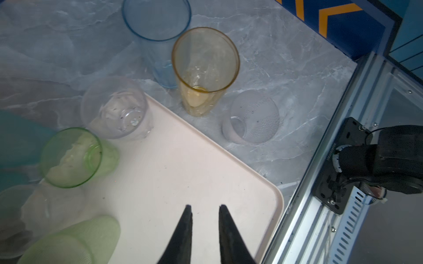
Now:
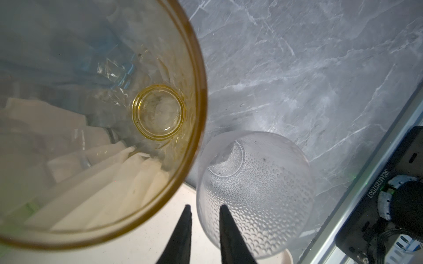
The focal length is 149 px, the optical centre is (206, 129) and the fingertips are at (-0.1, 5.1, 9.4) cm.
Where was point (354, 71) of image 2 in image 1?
[304, 86]
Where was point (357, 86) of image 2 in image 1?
[307, 94]
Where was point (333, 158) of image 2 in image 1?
[300, 134]
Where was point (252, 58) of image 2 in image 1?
[247, 77]
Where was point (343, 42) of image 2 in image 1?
[295, 72]
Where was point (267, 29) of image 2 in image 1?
[254, 64]
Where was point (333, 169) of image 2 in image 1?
[301, 141]
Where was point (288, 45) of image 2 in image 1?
[265, 72]
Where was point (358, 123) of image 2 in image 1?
[312, 114]
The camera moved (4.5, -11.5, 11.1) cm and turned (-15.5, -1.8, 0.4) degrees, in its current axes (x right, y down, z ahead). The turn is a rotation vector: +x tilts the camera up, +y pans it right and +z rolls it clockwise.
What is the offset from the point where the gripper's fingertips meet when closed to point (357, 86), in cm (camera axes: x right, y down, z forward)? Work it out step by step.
Same point in image 1: (307, 94)
Lens distortion: small
Without the rotation = (307, 94) rotated by (15.5, 1.8, -0.4) degrees = (326, 45)
Shift in y = 45 - 86 = -41 px
Pixels from centre = 45 - 129 = -84 px
Depth = (focal length * move down - pixels from centre * move ahead) / shift = (149 * (-11.5) - (-84) * 11.1) / (-41) = (-1713.5 - (-932.4)) / (-41) = -781.1 / (-41) = 19.1 cm
Right of the camera ≈ 19.5 cm
Down from the camera ≈ -5.2 cm
Offset = (right, down, depth) - fingertips = (19.5, -5.2, 19.1) - (-0.1, 5.1, 9.4) = (19.6, -10.3, 9.7) cm
Would the fingertips close on that exact spot? no
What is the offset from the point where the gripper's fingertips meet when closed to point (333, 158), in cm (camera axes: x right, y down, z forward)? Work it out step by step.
Same point in image 1: (300, 134)
Lens distortion: small
Without the rotation = (300, 134) rotated by (15.5, 1.8, -0.4) degrees = (309, 92)
Shift in y = 92 - 158 = -66 px
Pixels from centre = 92 - 129 = -37 px
Depth = (focal length * move down - pixels from centre * move ahead) / shift = (149 * (-11.5) - (-37) * 11.1) / (-66) = (-1713.5 - (-410.7)) / (-66) = -1302.8 / (-66) = 19.7 cm
Right of the camera ≈ 16.9 cm
Down from the camera ≈ 3.7 cm
Offset = (right, down, depth) - fingertips = (16.9, 3.7, 19.7) - (-0.1, 5.1, 9.4) = (17.0, -1.4, 10.3) cm
Would the fingertips close on that exact spot? no
